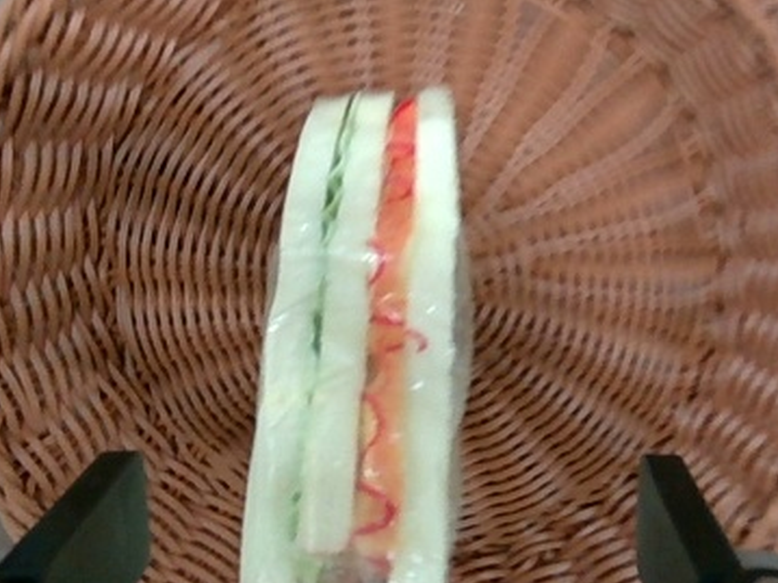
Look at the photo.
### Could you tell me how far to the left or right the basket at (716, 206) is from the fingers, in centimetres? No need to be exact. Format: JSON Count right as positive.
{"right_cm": 10}

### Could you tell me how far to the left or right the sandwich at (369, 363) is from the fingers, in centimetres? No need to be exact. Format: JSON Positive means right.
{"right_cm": -1}

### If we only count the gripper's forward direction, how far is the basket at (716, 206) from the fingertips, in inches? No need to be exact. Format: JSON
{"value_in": 5}

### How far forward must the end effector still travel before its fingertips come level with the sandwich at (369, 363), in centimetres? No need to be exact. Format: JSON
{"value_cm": 5}

